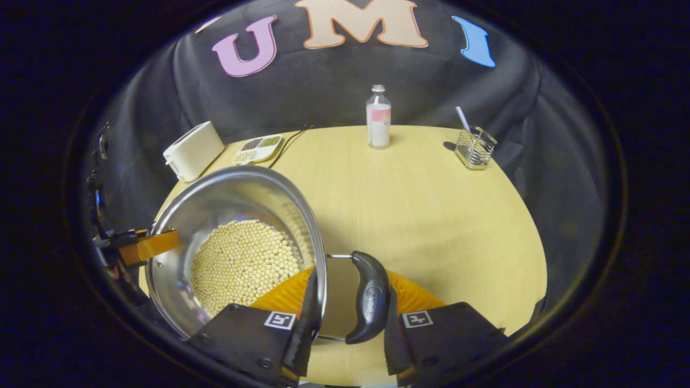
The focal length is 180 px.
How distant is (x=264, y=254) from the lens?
0.628 feet

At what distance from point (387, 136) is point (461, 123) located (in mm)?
383

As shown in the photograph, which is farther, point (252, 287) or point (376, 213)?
point (376, 213)

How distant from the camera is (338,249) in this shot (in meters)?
0.276

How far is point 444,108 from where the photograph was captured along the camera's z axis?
48.2cm

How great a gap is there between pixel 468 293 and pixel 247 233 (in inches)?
14.19

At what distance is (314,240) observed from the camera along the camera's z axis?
0.405 ft

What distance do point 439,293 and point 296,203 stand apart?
0.255 metres

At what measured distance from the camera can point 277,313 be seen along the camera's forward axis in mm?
63

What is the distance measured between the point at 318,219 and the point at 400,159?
10.53 inches

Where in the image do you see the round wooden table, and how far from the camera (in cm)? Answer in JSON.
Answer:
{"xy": [420, 205], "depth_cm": 32.4}

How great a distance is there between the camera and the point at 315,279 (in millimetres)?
109

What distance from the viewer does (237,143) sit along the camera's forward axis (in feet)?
1.935

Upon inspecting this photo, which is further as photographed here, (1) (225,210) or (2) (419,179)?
(2) (419,179)

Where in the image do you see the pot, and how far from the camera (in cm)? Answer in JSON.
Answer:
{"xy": [232, 194], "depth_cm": 19.9}

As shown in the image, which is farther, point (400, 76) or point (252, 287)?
point (400, 76)

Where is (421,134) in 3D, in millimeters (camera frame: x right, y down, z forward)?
(255, -245, 511)

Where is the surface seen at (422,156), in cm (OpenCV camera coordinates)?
(21.1, -13.1, 42.9)

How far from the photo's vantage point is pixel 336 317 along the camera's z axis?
0.193 meters
